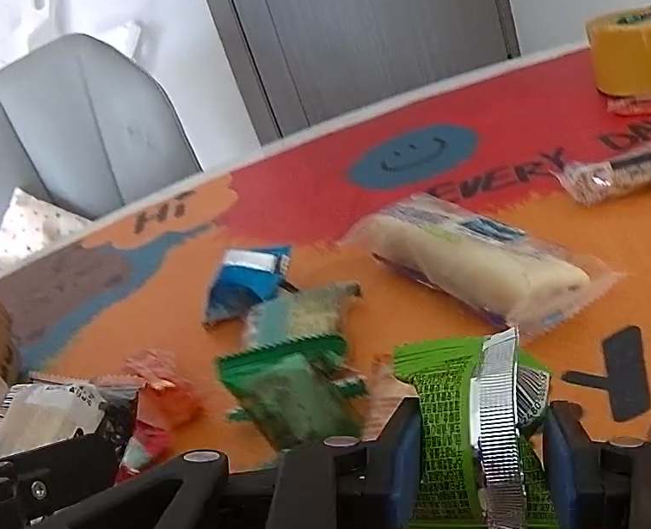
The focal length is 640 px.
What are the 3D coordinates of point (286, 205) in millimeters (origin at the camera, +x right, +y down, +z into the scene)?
(-28, -41, 454)

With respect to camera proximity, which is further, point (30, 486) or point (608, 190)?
point (608, 190)

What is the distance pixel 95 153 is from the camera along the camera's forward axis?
38.90 inches

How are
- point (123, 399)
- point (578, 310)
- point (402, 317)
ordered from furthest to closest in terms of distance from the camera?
1. point (402, 317)
2. point (578, 310)
3. point (123, 399)

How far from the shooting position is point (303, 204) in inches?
17.47

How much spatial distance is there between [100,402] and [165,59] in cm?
183.2

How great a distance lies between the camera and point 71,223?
0.949 m

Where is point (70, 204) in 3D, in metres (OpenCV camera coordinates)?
(-0.421, -0.094, 0.989)

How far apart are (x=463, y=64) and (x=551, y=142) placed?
1.680 metres

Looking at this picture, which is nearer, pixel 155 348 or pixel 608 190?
pixel 608 190

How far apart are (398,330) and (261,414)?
3.44 inches

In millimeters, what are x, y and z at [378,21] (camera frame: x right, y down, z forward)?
(139, -737, 1862)

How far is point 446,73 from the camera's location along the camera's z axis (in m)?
1.963

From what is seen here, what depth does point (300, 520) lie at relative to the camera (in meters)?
0.076

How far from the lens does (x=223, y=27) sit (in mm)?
1822

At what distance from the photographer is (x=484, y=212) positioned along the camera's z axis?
35.3cm

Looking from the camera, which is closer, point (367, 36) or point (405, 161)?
point (405, 161)

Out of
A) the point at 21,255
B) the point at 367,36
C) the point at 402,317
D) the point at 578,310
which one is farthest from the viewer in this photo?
the point at 367,36

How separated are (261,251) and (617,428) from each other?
0.207 m

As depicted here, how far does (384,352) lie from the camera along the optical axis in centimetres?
28.7

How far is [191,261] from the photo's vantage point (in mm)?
439

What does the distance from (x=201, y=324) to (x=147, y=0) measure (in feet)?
5.512

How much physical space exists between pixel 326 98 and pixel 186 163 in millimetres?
1069
